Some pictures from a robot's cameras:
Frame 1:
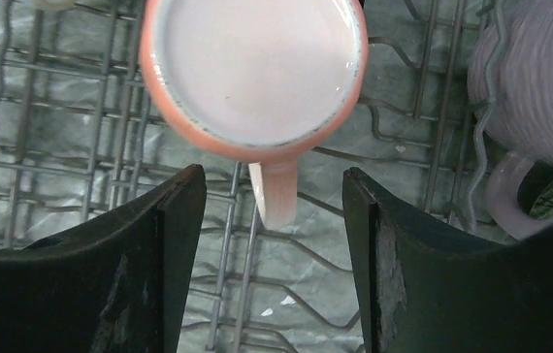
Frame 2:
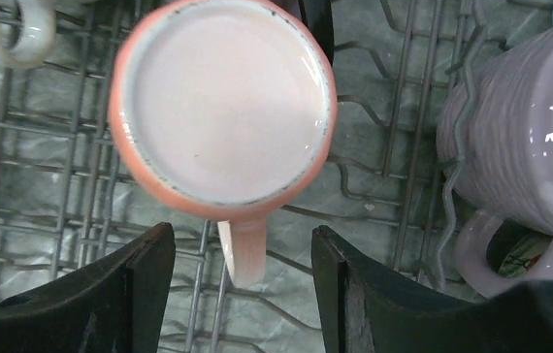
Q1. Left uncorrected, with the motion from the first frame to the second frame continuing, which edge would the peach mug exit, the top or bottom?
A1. Bottom

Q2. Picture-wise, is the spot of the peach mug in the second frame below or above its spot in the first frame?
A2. Below

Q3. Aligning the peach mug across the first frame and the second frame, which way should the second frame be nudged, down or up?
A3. Up

